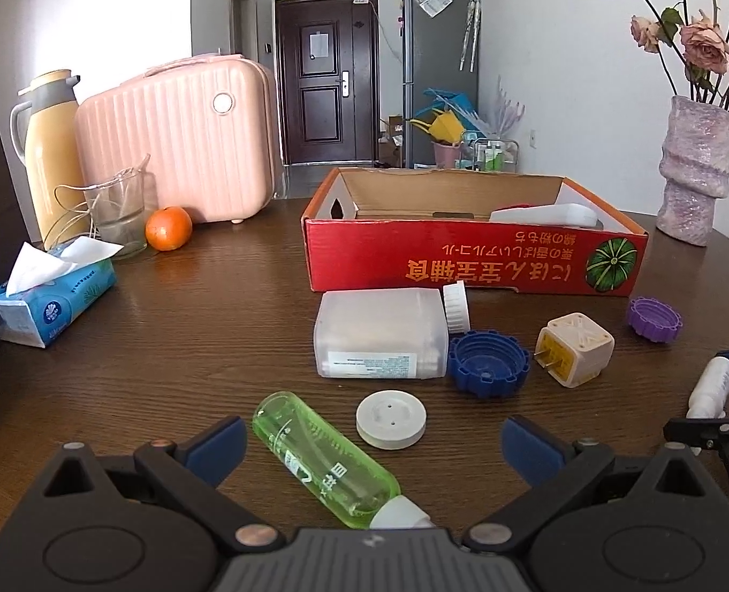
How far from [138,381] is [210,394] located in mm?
66

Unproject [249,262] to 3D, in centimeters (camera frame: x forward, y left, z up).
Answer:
(43.5, 12.9, 3.8)

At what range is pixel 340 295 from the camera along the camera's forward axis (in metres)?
0.28

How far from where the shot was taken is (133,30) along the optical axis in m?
2.00

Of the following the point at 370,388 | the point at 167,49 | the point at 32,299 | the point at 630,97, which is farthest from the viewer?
the point at 167,49

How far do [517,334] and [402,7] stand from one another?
10.015ft

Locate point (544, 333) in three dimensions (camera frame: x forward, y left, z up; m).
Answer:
(0.257, -0.124, -0.025)

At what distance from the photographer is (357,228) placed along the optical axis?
328 millimetres

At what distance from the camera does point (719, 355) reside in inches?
8.58

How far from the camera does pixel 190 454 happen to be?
0.10 metres

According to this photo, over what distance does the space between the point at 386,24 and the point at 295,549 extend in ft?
15.96

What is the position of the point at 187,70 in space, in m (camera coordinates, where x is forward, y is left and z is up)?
(0.431, 0.233, 0.299)

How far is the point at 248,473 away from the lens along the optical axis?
0.643 ft

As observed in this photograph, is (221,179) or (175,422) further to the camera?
(221,179)

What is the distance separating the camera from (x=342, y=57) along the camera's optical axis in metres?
4.03

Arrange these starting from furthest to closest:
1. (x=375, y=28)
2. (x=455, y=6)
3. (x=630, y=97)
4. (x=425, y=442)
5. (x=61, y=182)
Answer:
(x=375, y=28)
(x=455, y=6)
(x=630, y=97)
(x=61, y=182)
(x=425, y=442)

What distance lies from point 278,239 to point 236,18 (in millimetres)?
3720

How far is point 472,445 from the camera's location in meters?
0.21

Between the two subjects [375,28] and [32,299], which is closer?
[32,299]

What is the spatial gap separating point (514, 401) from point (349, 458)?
12.2cm

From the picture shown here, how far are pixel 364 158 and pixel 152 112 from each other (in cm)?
440.5

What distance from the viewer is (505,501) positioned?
174 millimetres

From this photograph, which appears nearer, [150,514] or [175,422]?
[150,514]
